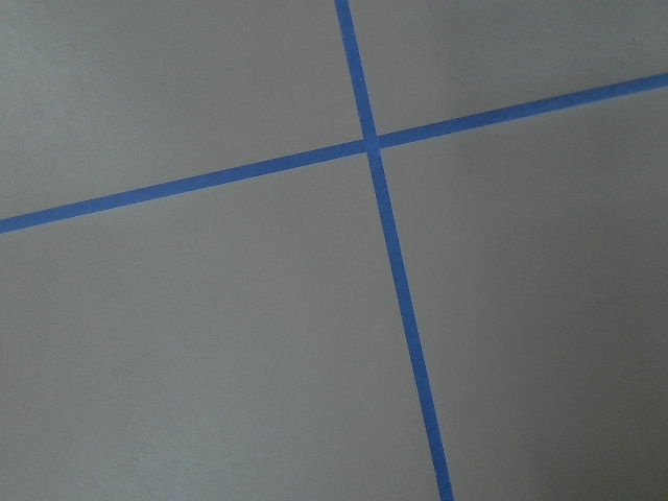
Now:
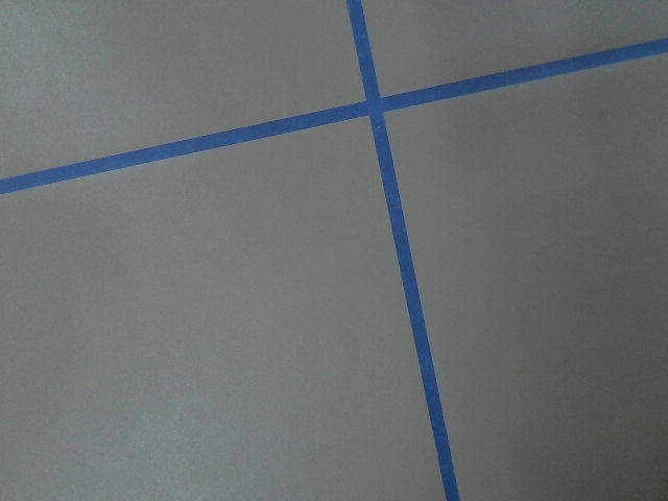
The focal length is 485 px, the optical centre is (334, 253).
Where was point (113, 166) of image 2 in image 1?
[127, 201]
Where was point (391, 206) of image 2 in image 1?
[388, 236]
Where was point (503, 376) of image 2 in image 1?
[498, 397]
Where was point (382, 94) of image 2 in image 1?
[378, 132]
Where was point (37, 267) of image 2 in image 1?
[54, 297]
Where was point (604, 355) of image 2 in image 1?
[594, 376]
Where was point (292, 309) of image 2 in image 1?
[296, 334]
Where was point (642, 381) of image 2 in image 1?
[631, 401]
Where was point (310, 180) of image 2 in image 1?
[311, 212]
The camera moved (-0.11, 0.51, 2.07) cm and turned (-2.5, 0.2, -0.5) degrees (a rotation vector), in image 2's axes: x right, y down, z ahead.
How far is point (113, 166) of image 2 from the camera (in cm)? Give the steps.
Same point in image 1: (127, 201)
Lens distortion: small
Corrected for the turn = (127, 201) rotated by (2.5, -0.2, 0.5) degrees = (124, 178)
Parallax in y = 178 − 166 = 12 px
Pixels from centre = 178 − 253 = -75 px
Depth = (focal length × move down − pixels from centre × move ahead) / parallax = (485 × 0.51 − (-75) × 2.07) / 12 = (247.35 − (-155.25)) / 12 = 402.6 / 12 = 33.6 cm
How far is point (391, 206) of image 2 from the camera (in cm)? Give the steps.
Same point in image 1: (388, 236)
Lens distortion: small
Corrected for the turn = (388, 236) rotated by (2.5, -0.2, 0.5) degrees = (387, 215)
Parallax in y = 215 − 206 = 9 px, too small to triangulate
Depth by eye ≈ 34.2 cm
